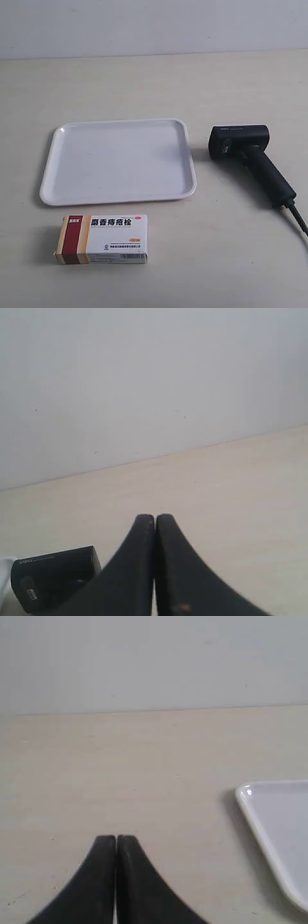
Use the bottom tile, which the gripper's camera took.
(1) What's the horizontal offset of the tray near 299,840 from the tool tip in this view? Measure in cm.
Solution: 19.0 centimetres right or so.
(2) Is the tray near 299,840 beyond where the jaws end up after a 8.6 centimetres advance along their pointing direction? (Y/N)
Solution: Y
